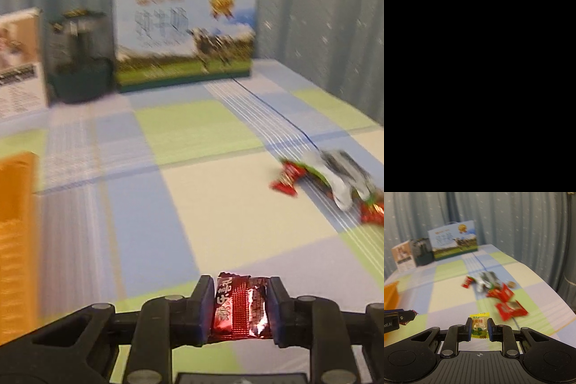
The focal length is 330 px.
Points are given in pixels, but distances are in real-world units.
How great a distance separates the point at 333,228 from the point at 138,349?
29.6 cm

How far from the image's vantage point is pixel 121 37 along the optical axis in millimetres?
549

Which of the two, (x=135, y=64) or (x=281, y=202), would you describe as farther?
(x=135, y=64)

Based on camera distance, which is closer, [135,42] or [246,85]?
[135,42]

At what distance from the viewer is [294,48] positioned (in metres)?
0.875

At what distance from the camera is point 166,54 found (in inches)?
23.35

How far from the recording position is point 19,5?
0.615m

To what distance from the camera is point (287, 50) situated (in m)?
0.878

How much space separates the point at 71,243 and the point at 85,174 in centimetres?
11.5

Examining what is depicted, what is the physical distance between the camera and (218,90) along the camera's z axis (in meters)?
0.611

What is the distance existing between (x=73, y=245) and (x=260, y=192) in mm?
211

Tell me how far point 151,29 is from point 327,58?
1.992 feet

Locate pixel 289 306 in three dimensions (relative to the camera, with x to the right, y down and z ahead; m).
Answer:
(0.031, 0.038, 0.102)

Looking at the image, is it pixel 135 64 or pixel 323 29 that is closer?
pixel 135 64

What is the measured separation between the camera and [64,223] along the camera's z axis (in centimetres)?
34.0

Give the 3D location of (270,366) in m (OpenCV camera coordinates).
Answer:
(0.054, 0.127, 0.213)

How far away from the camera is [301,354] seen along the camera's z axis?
8.57 inches

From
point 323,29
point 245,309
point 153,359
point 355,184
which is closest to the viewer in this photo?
point 153,359

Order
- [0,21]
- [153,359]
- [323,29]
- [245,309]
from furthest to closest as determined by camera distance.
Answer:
[323,29] → [0,21] → [245,309] → [153,359]

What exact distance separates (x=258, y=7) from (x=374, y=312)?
0.863 metres

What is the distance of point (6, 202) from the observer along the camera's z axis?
0.328 m

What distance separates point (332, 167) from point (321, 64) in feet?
2.276

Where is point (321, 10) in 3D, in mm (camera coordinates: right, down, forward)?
(352, -531, 805)
